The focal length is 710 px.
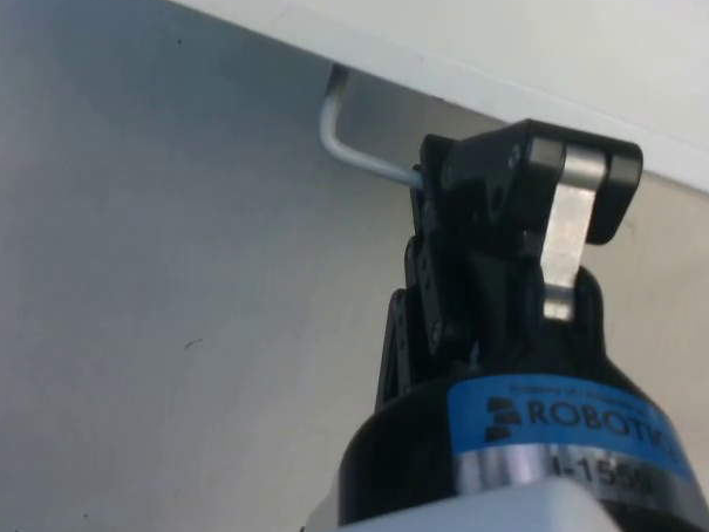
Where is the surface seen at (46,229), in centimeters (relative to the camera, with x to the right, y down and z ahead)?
(-22.4, -2.7, 52.3)

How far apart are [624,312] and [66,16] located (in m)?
0.46

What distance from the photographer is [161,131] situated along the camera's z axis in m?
0.51

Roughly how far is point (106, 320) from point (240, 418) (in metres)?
0.13

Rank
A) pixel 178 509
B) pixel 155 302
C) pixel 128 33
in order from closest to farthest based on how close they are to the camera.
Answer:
pixel 128 33 < pixel 155 302 < pixel 178 509

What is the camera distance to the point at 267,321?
0.55 meters

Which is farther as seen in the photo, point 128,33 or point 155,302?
point 155,302

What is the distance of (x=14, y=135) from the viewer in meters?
0.51

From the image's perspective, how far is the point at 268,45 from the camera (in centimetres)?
50.4

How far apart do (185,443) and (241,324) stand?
108 millimetres

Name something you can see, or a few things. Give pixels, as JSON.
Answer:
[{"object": "bent handle bar", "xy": [353, 157]}]

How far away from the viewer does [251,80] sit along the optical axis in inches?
19.98

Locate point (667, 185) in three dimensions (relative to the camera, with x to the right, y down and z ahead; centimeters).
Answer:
(23.5, -6.0, 53.9)

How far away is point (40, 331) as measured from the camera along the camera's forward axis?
53.8 centimetres

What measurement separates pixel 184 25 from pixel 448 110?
194mm

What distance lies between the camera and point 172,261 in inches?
20.96

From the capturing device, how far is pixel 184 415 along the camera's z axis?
21.98 inches

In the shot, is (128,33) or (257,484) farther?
(257,484)
